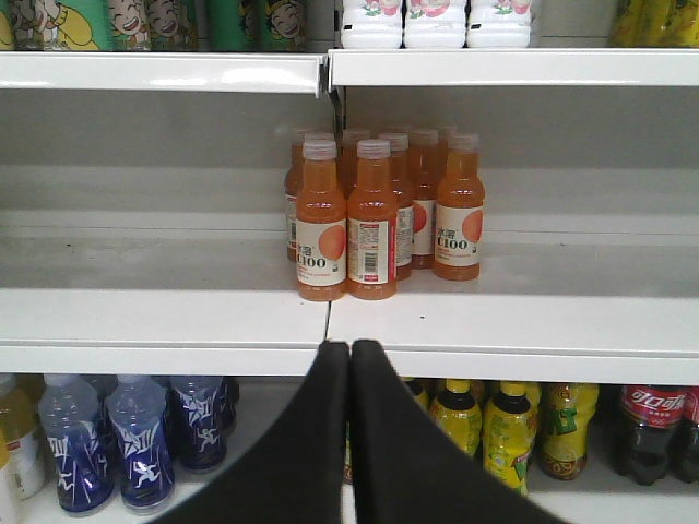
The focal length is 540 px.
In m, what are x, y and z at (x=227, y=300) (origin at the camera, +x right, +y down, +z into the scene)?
(-0.149, 0.068, 0.682)

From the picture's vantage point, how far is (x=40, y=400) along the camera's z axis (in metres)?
0.696

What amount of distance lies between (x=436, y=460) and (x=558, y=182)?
0.852 m

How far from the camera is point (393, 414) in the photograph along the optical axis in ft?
0.279

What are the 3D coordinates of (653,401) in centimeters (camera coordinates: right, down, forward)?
(41.4, 20.8, 73.0)

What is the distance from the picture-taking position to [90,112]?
845 mm

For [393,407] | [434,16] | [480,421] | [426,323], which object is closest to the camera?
[393,407]

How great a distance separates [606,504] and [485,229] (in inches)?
16.75

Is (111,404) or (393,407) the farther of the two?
(111,404)

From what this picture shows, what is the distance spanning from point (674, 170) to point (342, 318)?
23.00 inches

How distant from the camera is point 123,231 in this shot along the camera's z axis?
2.939 feet

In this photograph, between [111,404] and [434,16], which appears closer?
[434,16]

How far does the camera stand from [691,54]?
450 mm

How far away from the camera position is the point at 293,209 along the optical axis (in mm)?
764

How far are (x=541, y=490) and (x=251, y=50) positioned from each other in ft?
2.416

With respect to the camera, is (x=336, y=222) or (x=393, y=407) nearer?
(x=393, y=407)

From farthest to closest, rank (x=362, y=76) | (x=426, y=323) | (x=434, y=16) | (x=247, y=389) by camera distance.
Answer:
(x=247, y=389), (x=426, y=323), (x=434, y=16), (x=362, y=76)

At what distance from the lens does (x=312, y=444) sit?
0.250 ft

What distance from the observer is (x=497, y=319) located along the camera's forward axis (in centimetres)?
63.4

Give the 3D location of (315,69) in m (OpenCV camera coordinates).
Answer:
(-0.027, -0.155, 0.473)

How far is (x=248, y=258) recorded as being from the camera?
2.670ft

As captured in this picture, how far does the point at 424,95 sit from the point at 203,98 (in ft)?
1.100

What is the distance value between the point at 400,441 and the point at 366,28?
52.2cm
